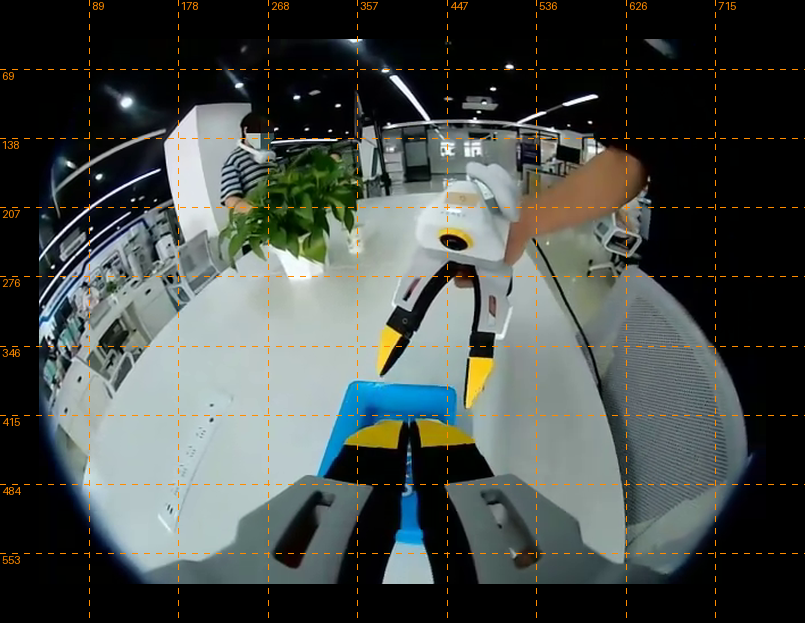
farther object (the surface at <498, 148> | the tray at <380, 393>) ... the surface at <498, 148>
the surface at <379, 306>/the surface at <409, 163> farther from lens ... the surface at <409, 163>
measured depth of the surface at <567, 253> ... 230 centimeters
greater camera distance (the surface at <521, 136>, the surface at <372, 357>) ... the surface at <521, 136>
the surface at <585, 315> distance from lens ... 144 centimeters
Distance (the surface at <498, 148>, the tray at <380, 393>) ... 621 centimeters
